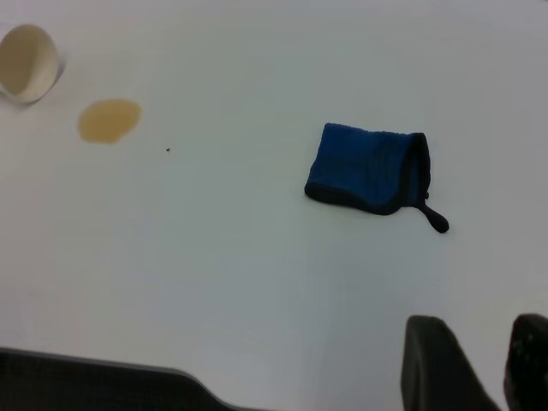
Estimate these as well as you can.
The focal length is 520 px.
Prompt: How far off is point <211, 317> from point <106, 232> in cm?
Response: 14.7

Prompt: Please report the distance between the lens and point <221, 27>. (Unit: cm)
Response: 71.2

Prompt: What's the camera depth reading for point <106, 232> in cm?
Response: 54.2

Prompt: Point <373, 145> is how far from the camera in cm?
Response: 59.4

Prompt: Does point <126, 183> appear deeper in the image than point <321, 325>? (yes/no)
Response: yes

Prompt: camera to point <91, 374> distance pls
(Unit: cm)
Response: 46.3

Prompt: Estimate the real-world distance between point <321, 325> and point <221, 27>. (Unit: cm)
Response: 43.6

